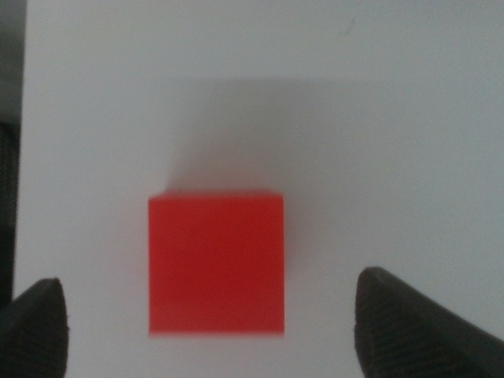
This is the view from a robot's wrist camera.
Prompt: What gripper opening do I need for the red cube at (216, 264)? [inches] Leave out the unit.
Response: 1.9

Prompt: Please give distance of the red cube at (216, 264) from the table at (89, 189). [inches] Leave out the unit.
Response: 3.5

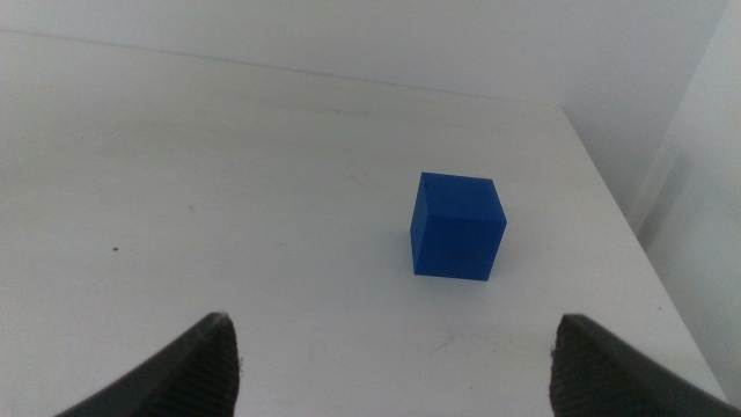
Prompt: What gripper opening do I need for the blue cube at (459, 225)? [inches] Leave out the unit.
Response: 2.5

